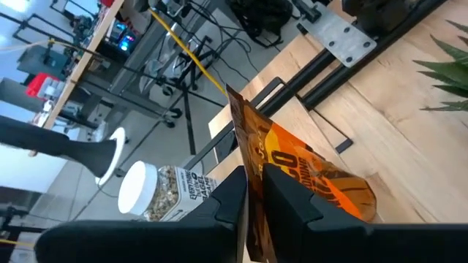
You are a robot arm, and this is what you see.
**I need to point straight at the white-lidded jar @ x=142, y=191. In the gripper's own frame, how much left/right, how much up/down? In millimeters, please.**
left 83; down 51

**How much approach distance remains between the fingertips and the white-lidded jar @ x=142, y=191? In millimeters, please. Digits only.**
62

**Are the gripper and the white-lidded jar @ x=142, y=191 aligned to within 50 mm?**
No

